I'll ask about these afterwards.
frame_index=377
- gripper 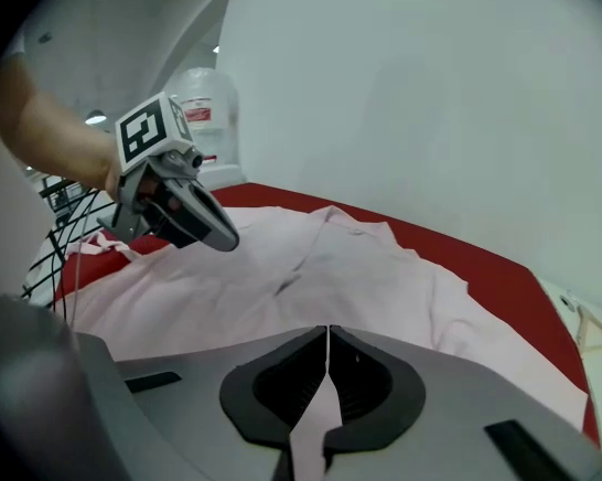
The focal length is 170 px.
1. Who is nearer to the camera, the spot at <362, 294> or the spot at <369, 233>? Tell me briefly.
That would be the spot at <362, 294>.
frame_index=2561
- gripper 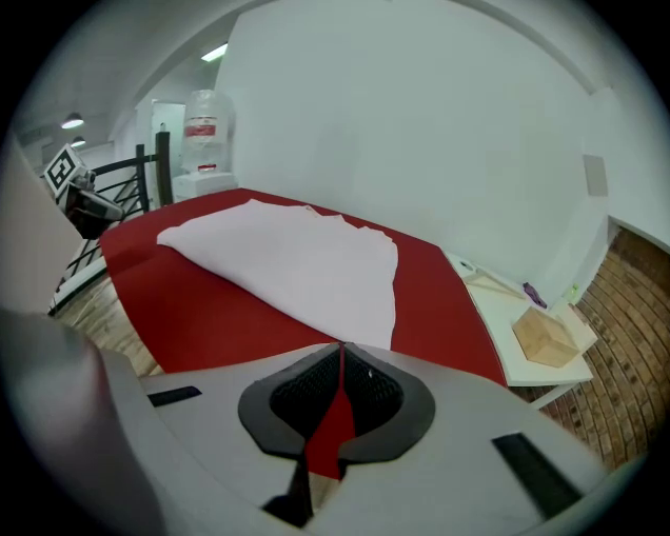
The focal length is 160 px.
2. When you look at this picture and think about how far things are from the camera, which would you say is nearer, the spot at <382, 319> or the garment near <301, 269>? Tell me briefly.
The nearer one is the spot at <382, 319>.
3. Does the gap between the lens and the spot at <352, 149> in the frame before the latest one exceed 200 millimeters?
Yes.
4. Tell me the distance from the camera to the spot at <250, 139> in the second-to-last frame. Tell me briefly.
Estimated at 730 millimeters.
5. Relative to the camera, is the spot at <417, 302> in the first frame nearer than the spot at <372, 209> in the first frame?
Yes.
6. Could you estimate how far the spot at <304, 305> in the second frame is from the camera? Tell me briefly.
It's about 236 millimeters away.
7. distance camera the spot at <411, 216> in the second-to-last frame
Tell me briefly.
426 millimeters from the camera.
